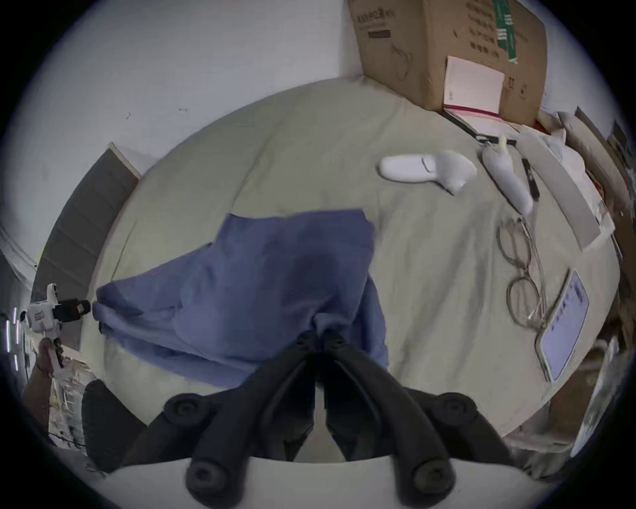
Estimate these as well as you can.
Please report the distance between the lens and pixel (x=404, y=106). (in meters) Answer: 0.341 meters
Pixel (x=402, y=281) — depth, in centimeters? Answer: 16.5 centimeters
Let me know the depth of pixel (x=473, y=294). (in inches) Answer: 5.5 inches
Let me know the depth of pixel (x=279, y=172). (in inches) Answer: 11.4 inches
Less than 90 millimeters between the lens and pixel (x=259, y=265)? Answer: no
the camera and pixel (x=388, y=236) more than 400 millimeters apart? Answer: no
